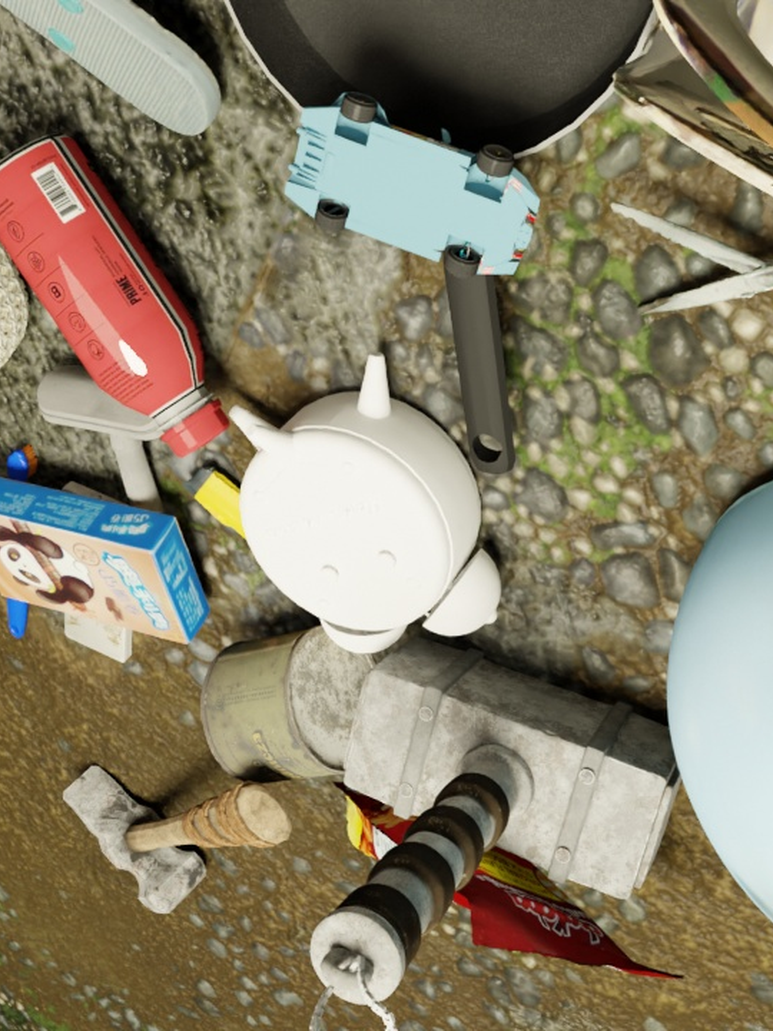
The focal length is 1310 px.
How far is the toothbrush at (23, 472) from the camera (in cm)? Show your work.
Edges: (20, 446), (20, 639)
Physical size across the line of sight ≈ 13.3 cm
Apparent size = 639 − 446 = 193 px
Distance from the camera = focal length × physical size ÷ apparent size = 1310 × 13.3 ÷ 193 = 90.3 cm
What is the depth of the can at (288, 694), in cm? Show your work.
Edges: (200, 703), (357, 703)
Physical size across the line of sight ≈ 9.6 cm
Apparent size = 357 − 200 = 157 px
Distance from the camera = focal length × physical size ÷ apparent size = 1310 × 9.6 ÷ 157 = 80.1 cm
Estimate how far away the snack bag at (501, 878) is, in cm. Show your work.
Edges: (344, 789), (680, 977)
Physical size across the line of sight ≈ 22.2 cm
Apparent size = √((680 − 344)² + (977 − 789)²) = 385 px
Distance from the camera = focal length × physical size ÷ apparent size = 1310 × 22.2 ÷ 385 = 75.5 cm
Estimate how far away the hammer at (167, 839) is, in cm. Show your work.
Edges: (90, 765), (186, 895)
Physical size across the line of sight ≈ 11.0 cm
Apparent size = √((186 − 90)² + (895 − 765)²) = 162 px
Distance from the camera = focal length × physical size ÷ apparent size = 1310 × 11.0 ÷ 162 = 89.0 cm
